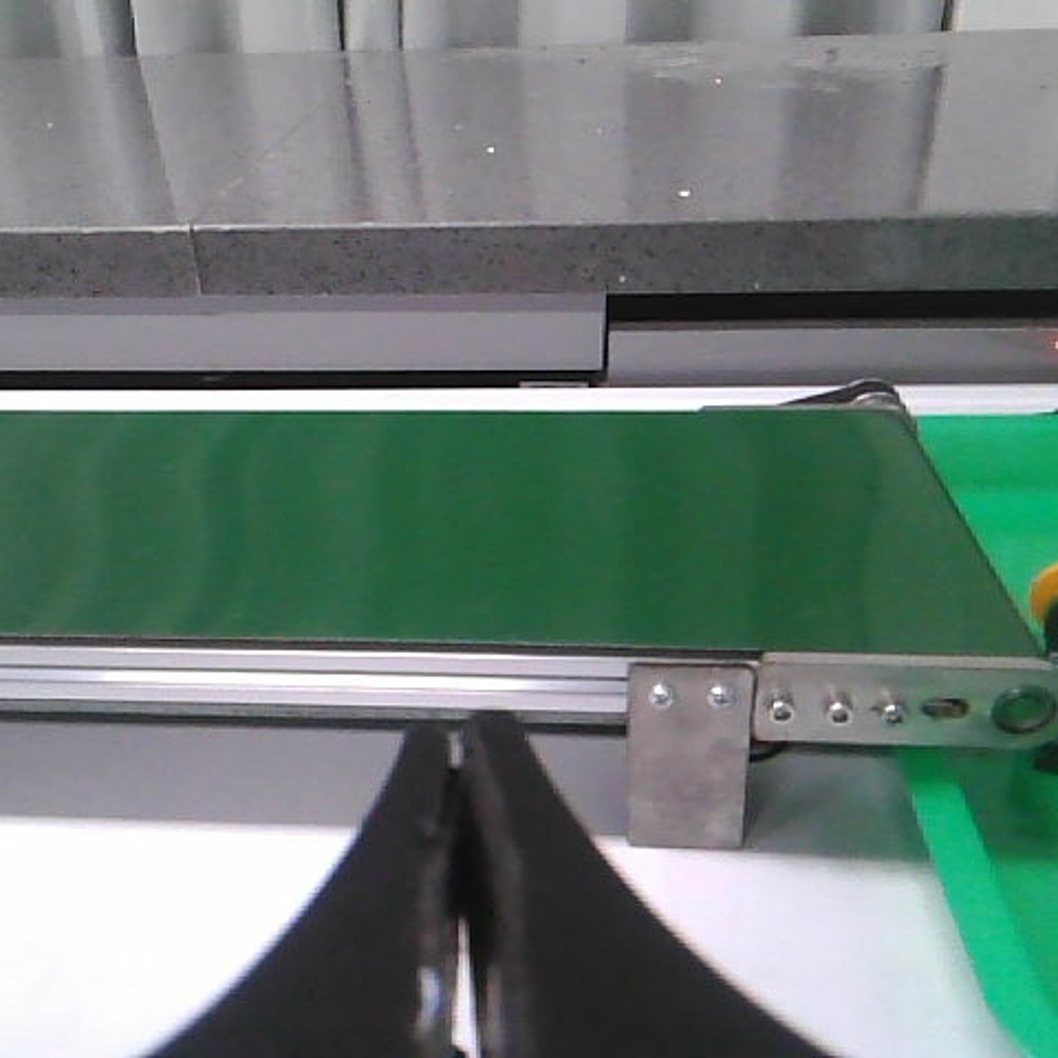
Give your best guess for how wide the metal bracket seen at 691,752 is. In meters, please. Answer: 0.034 meters.
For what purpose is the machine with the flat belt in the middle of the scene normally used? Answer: Transporting items along its belt
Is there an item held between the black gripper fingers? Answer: No, there is not.
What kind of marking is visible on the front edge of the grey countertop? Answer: Small dark speckles
